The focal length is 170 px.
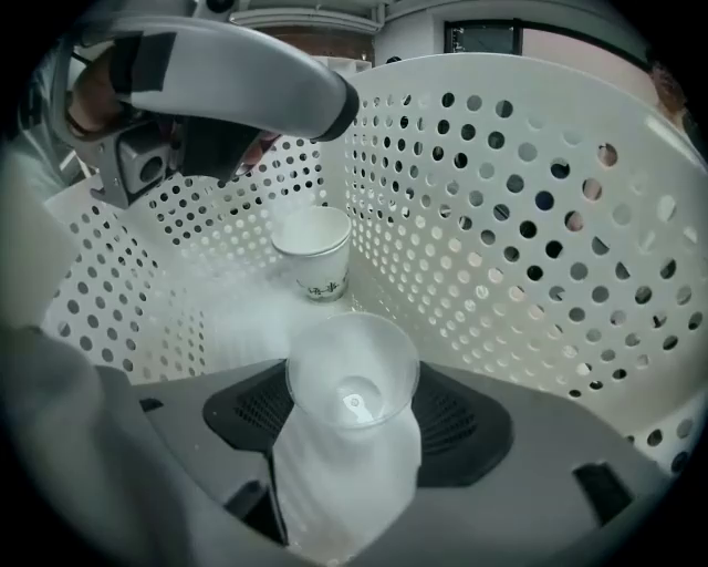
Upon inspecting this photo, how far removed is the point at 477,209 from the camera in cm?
7.7

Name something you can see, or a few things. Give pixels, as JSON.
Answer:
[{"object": "translucent plastic cup", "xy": [352, 372]}, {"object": "paper cup", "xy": [312, 254]}]

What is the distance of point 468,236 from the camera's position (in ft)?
0.291

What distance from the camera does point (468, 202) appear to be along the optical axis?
80 mm

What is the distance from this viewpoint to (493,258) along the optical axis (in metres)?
0.081

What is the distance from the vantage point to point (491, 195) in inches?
2.62
